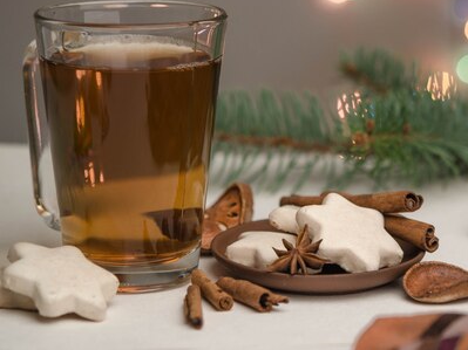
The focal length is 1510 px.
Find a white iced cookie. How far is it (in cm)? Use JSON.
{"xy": [350, 234], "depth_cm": 68.6}
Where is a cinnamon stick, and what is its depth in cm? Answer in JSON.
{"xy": [366, 200], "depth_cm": 73.3}
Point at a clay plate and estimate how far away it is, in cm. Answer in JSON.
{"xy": [310, 281], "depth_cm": 67.4}
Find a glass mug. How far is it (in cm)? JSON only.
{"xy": [127, 131], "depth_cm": 67.6}
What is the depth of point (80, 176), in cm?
68.3
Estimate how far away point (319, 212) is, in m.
0.694
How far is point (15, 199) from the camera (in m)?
0.851
